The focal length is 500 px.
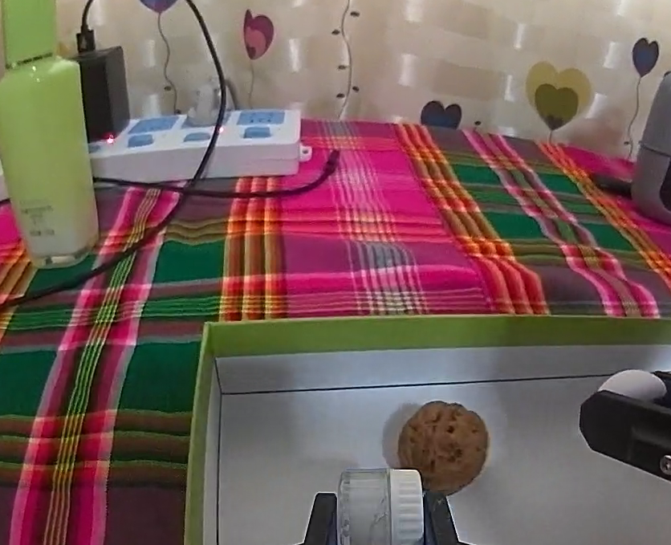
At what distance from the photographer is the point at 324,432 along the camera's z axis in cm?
16.5

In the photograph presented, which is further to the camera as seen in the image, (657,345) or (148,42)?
(148,42)

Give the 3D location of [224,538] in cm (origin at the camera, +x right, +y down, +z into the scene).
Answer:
(-3.5, 7.8, 13.0)

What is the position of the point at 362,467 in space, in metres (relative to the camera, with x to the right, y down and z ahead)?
(0.009, 0.064, 0.155)

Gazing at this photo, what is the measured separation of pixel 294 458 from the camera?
0.512 feet

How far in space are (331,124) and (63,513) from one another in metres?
0.37

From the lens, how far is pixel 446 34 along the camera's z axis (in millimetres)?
426

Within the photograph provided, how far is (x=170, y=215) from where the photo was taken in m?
0.28

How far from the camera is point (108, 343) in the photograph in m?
0.20

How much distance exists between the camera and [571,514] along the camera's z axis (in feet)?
0.46

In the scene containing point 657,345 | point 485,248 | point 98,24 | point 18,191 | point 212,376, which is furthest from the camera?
point 98,24

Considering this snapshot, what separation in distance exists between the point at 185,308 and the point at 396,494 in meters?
0.15

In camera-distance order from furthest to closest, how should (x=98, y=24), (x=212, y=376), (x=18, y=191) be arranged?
(x=98, y=24)
(x=18, y=191)
(x=212, y=376)

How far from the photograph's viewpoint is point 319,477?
0.495 feet

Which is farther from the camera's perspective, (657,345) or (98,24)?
(98,24)

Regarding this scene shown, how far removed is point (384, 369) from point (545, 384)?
71 mm

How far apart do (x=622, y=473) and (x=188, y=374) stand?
0.570 ft

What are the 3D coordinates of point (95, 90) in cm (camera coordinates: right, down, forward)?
(-16.7, -13.6, 30.4)

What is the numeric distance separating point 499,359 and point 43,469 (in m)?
0.18

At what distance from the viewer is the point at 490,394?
18.2 centimetres

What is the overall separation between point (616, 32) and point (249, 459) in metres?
0.52

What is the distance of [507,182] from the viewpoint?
0.36 metres

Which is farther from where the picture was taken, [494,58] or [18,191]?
[494,58]
